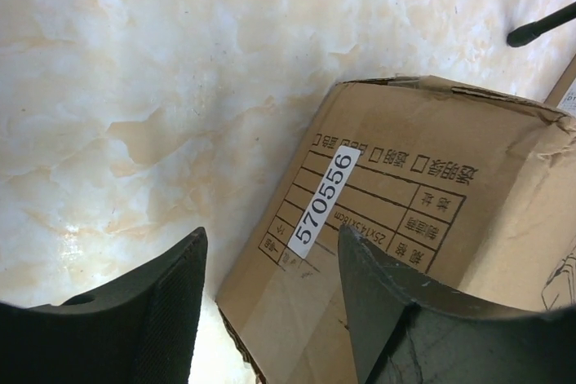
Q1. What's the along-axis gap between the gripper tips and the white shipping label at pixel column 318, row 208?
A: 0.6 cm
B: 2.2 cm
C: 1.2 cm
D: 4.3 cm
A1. D

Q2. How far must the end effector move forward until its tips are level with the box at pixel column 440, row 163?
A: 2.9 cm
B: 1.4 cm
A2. A

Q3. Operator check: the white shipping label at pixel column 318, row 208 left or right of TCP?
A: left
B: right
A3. B

